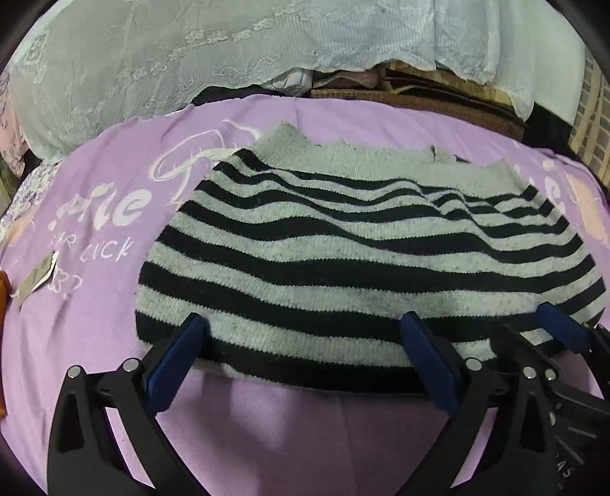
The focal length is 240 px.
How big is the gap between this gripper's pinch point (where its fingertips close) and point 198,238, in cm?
8.2

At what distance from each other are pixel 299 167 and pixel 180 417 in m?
0.23

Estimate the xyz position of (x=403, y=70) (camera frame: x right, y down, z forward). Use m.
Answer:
(0.240, -0.426, 0.395)

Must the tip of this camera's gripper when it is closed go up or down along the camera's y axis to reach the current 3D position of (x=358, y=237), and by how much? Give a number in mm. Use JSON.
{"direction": "up", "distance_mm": 43}

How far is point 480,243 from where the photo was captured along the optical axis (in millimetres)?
122

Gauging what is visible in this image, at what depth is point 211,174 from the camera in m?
0.18

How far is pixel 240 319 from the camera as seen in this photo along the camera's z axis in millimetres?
112

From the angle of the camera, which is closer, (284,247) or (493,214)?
(284,247)

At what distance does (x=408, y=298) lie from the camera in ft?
0.37

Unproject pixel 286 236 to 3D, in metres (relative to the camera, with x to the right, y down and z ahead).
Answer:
(-0.010, -0.009, 0.146)

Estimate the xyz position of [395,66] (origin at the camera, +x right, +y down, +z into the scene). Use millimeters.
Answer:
(218, -430, 392)

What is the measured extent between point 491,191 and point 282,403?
0.28m

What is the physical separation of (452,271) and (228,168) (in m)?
0.19

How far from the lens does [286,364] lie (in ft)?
0.32

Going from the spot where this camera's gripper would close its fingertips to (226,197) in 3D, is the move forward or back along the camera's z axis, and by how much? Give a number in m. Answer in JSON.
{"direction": "forward", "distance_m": 0.043}

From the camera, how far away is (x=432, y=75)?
38.9 cm

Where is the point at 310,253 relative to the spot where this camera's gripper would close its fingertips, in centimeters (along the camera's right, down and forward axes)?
(0.5, -3.3, 0.5)

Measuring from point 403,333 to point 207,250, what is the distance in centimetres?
12.2

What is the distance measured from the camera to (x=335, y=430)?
0.08 metres

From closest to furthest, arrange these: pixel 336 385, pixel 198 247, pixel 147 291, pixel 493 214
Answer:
pixel 336 385, pixel 147 291, pixel 198 247, pixel 493 214

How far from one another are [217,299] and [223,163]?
131mm

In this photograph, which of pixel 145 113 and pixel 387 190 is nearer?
pixel 387 190

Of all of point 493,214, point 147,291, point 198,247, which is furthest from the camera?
point 493,214

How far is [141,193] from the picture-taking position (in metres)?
0.23

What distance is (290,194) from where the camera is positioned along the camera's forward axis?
0.567 ft

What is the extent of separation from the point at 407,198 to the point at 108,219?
30.6 cm

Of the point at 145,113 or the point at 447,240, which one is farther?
the point at 145,113
